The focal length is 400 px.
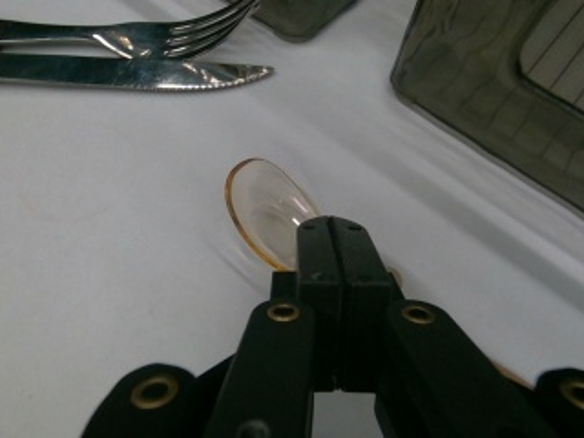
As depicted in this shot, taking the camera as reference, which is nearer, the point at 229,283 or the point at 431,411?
the point at 431,411

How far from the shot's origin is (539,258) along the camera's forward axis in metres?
0.126

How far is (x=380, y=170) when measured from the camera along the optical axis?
5.39 inches

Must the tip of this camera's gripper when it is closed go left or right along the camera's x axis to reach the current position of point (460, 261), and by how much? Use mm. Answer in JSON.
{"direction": "right", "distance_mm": 45}

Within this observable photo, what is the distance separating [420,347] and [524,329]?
7.4cm

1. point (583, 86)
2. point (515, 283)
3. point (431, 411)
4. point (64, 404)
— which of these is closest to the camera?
point (431, 411)

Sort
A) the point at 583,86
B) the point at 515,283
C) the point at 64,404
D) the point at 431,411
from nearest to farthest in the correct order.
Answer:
the point at 431,411
the point at 64,404
the point at 515,283
the point at 583,86

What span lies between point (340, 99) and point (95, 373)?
0.121 m

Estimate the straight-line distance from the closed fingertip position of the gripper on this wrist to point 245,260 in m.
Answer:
0.024

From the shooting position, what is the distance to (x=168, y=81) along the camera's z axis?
0.484ft

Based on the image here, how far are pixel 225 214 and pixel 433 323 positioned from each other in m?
0.078

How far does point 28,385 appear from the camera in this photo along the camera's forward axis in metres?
0.103

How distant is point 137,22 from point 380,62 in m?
0.099

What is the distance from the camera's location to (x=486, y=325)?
0.115m

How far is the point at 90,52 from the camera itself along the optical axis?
0.153 meters

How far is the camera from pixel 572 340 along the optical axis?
0.115 metres

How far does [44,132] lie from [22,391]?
0.281 ft

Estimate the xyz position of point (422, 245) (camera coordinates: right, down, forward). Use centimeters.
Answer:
(4.1, 0.8, 12.5)

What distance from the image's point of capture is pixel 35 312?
111 millimetres

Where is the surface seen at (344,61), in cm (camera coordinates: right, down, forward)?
(2.1, -6.3, 15.9)

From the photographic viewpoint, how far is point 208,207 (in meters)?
0.128

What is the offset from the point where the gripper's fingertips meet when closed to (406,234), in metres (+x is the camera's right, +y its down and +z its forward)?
(0.029, -0.002, 0.014)

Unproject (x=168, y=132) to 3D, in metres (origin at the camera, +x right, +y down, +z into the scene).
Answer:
(-0.044, -0.031, 0.140)

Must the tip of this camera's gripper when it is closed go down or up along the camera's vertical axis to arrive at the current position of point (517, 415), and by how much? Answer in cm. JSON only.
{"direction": "down", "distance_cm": 1.7}

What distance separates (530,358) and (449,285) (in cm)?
2.9

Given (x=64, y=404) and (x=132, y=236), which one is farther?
(x=132, y=236)
